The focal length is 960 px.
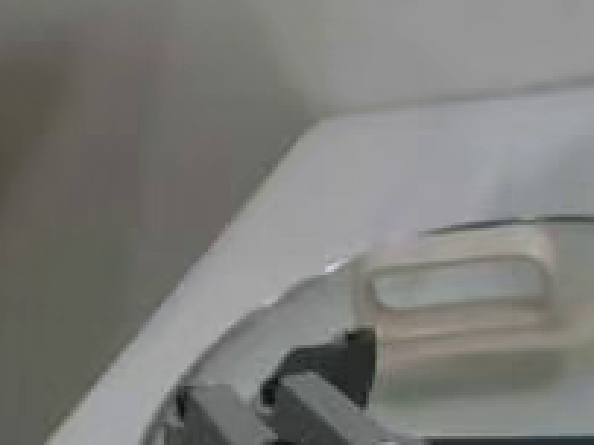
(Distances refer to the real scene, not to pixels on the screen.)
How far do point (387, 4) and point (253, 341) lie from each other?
33.5 cm

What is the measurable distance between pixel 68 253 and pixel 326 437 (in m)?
0.780

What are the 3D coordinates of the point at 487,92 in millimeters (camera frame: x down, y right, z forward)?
(-101, 148, 739)

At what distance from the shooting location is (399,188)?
2.045 ft

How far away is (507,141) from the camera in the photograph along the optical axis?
0.643m

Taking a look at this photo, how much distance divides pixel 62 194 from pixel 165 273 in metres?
0.111

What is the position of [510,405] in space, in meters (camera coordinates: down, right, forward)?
(0.075, 0.087, 0.393)

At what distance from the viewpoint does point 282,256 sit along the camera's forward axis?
1.902 ft

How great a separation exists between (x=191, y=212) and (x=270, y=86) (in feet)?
0.465

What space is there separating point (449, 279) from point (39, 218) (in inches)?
23.17

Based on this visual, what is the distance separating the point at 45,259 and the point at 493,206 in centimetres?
50.5

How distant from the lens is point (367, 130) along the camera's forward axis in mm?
738

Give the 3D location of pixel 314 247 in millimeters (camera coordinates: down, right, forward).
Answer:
(14, 13, 575)

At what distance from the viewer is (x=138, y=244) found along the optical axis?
0.903m

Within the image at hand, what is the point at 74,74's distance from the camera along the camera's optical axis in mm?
845

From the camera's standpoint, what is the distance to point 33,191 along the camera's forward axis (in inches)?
35.82

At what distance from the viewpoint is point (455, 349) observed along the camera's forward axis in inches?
15.62

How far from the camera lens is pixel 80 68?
841 mm
